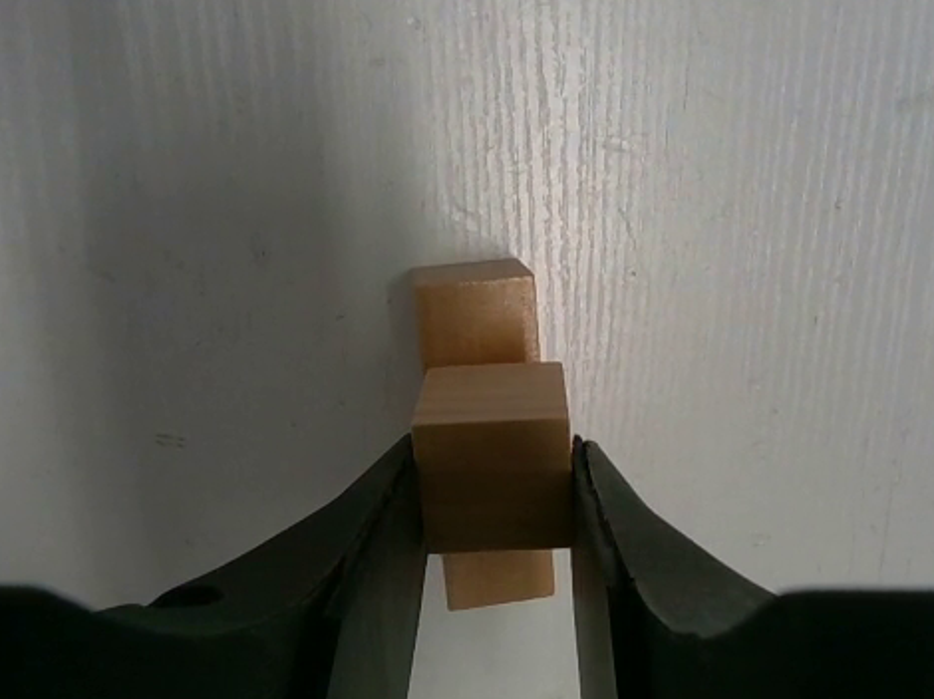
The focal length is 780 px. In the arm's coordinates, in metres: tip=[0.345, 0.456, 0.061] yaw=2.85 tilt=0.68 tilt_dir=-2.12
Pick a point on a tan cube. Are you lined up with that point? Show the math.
Tan cube: pixel (491, 423)
Spot straight below the gripper: (502, 453)
Error right in the picture ≈ -0.005 m
Error up in the picture ≈ 0.014 m
Picture right, in the arm's axes = (cos(yaw), sin(yaw)) = (cos(2.85), sin(2.85)) = (-0.958, 0.287)
Picture up, in the arm's axes = (-sin(yaw), cos(yaw)) = (-0.287, -0.958)
Move = error right · picture right + error up · picture up = -0.005 · (-0.958, 0.287) + 0.014 · (-0.287, -0.958) = (0.001, -0.015) m
Target = tip + move = (0.345, 0.456) + (0.001, -0.015) = (0.346, 0.441) m
Distance to move = √(0.001² + (-0.015)²) = 0.015 m
Lined up (within 0.02 m)? 0.015 < 0.02, so yes
